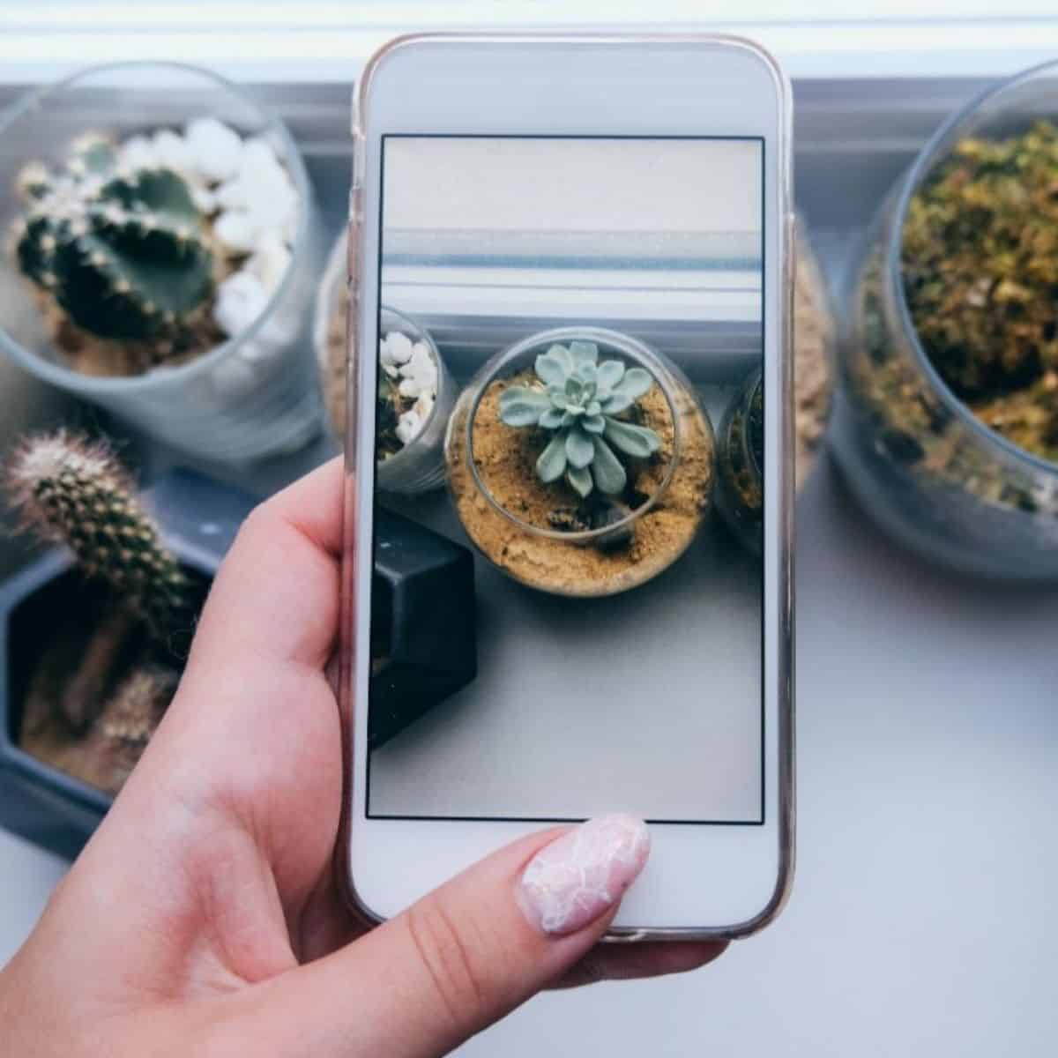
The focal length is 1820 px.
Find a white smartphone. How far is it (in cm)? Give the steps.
Position in the image: (570, 465)
Endpoints: (564, 40), (614, 935)
Size in pixels = sqrt((614 - 564)^2 + (935 - 40)^2) = 896 px
True size ≈ 13.9 cm
Depth = focal length * true size / size in pixels = 1820 * 13.9 / 896 = 28.2 cm
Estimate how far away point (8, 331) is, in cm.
32.1
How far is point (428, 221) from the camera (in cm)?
28.4
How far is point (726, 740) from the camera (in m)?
0.28
